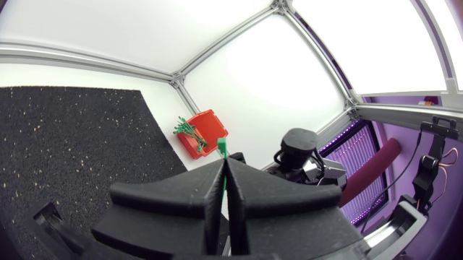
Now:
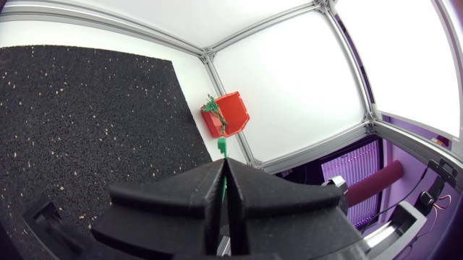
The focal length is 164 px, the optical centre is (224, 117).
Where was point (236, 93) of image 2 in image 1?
[210, 111]
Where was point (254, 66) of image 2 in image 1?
[224, 81]
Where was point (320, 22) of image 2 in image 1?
[281, 23]
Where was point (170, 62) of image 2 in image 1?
[138, 91]
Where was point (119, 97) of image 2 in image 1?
[90, 130]
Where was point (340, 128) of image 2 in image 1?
[323, 123]
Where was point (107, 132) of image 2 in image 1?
[83, 163]
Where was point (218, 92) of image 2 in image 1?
[193, 114]
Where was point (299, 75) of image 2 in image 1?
[270, 80]
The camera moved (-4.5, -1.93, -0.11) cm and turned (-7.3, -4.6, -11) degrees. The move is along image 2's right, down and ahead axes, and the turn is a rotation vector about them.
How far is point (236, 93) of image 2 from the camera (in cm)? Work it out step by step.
In image 1: (210, 111)
Lens distortion: small
Without the rotation = (210, 111) rotated by (7.3, 4.6, 11) degrees = (226, 89)
Shift in x = 226 − 236 = -10 px
Pixels from centre = 226 − 224 = 2 px
Depth = (focal length × move right − pixels from centre × move ahead) / shift = (164 × (-4.5) − 2 × (-0.11)) / (-10) = (-738 − (-0.22)) / (-10) = -737.78 / (-10) = 73.8 cm
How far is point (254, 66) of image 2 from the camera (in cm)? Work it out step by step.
In image 1: (224, 81)
Lens distortion: small
Without the rotation = (224, 81) rotated by (7.3, 4.6, 11) degrees = (247, 60)
Shift in x = 247 − 254 = -7 px, too small to triangulate
Depth by eye ≈ 82.9 cm
